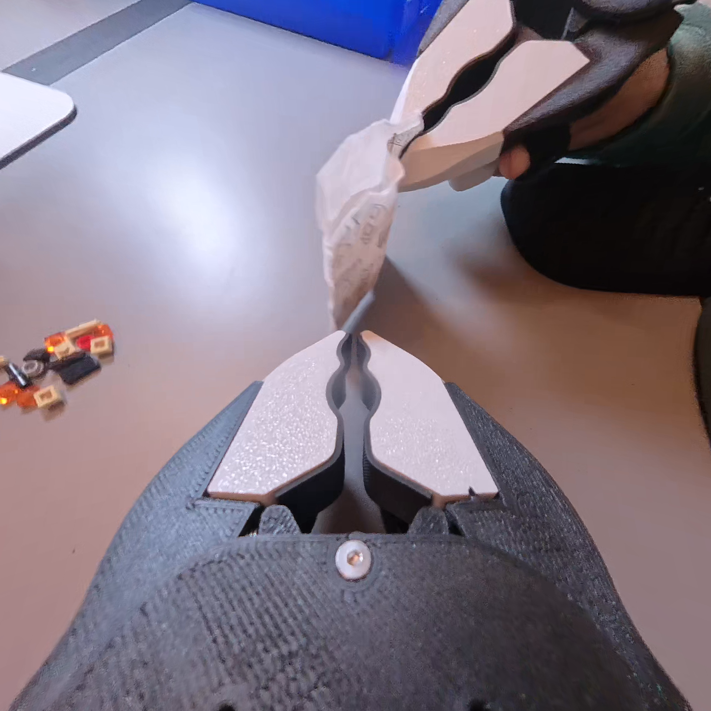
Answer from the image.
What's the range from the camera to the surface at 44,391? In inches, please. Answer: About 5.7 in.
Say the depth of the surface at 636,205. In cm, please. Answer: About 23.6 cm.
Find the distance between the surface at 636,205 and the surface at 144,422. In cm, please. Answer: About 37.2 cm.
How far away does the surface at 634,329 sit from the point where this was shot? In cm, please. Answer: About 20.6 cm.
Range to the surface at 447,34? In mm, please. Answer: About 139 mm.
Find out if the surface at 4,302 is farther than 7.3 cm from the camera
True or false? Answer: True.
